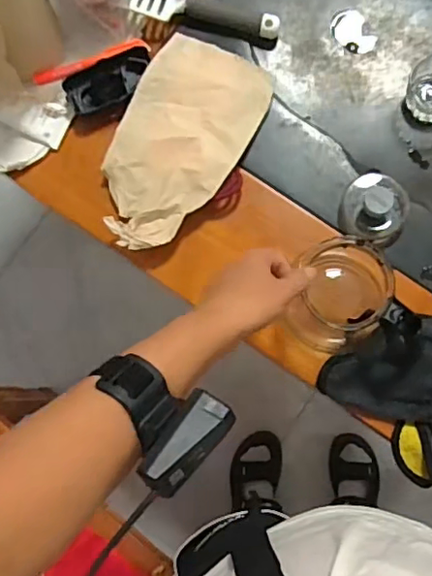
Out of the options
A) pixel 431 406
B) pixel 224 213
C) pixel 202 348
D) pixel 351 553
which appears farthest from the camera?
pixel 224 213

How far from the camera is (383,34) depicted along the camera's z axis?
0.713m

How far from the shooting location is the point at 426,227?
2.176 ft

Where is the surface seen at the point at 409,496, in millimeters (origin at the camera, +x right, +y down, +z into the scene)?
(428, 461, 1221)

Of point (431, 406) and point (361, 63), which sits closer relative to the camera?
point (431, 406)

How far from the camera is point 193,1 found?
71.9 centimetres

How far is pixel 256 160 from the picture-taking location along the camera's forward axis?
2.273ft

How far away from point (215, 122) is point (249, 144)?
0.047 metres

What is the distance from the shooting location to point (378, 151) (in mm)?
696

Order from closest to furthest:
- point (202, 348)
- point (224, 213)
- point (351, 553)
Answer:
point (351, 553), point (202, 348), point (224, 213)

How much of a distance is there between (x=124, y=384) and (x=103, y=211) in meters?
0.360

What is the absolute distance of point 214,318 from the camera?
0.445 m

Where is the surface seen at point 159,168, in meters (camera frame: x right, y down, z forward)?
(-0.066, -0.141, 0.691)

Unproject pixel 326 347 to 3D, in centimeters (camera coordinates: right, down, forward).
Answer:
(12.3, 6.6, 62.2)

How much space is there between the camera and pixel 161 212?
26.25 inches

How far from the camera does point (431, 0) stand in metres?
0.709

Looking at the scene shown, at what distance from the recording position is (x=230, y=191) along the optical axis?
2.254 ft

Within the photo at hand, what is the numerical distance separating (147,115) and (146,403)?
1.359ft

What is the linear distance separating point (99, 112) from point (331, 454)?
3.072 ft

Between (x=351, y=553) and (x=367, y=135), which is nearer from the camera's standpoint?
(x=351, y=553)

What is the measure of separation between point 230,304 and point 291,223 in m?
0.246

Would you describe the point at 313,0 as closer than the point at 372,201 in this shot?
No

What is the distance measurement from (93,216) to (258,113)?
23.2cm
